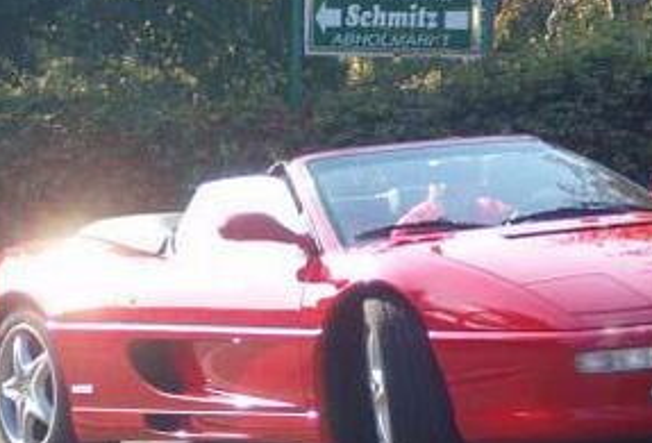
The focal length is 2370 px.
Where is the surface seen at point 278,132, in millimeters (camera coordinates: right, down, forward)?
(-338, -628, 16772)

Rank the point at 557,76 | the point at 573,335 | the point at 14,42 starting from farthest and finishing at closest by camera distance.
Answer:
the point at 14,42
the point at 557,76
the point at 573,335

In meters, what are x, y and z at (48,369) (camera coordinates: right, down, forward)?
(-1.25, 0.67, 10.68)

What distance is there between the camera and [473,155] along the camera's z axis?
10140mm

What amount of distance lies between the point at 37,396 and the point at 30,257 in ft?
2.38

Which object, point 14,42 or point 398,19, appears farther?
point 14,42

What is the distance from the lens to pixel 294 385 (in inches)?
365

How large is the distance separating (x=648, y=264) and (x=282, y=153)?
8.25 metres

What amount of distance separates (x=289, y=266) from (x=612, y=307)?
5.52 feet

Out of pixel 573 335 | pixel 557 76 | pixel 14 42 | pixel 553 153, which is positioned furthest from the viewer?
pixel 14 42

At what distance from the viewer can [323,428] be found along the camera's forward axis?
916 centimetres

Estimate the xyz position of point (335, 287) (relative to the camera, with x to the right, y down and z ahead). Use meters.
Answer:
(0.03, 0.25, 9.06)

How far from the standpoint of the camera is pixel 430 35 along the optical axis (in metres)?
18.1

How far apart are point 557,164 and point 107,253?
6.78 feet

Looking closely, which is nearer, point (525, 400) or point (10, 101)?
point (525, 400)

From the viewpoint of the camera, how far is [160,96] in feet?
57.2

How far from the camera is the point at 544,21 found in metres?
25.6

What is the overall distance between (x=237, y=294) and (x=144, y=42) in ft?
47.1

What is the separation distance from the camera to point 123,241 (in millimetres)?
10718

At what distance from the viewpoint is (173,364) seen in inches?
393

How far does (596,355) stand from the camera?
26.5ft

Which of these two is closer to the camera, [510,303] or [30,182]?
[510,303]

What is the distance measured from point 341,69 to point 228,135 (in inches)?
255
